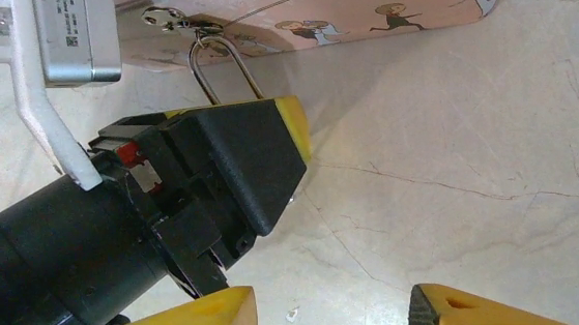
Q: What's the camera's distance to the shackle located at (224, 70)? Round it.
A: 10 inches
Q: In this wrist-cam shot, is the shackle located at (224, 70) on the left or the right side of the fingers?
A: left
